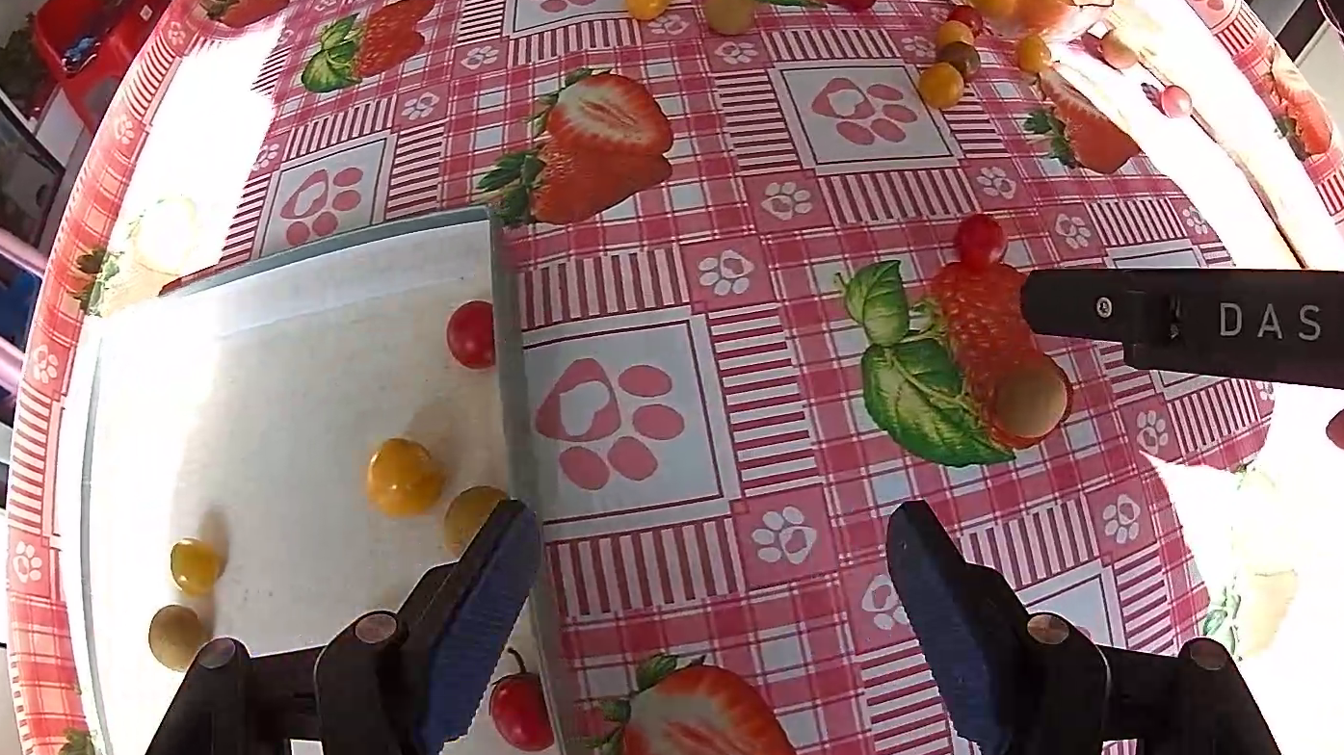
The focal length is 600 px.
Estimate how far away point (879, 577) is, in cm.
17.4
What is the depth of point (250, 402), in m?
0.185
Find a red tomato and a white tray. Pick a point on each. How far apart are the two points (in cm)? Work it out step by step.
Red tomato: pixel (467, 331), depth ≈ 18.4 cm
White tray: pixel (243, 396), depth ≈ 18.6 cm
Difference in the image plane ≈ 11.3 cm
Depth difference = 18.6 − 18.4 = 0.2 cm
Distance = √(difference in the image plane² + depth difference²) = √(11.3² + 0.2²) = 11.3 cm
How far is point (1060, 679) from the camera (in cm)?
6.0
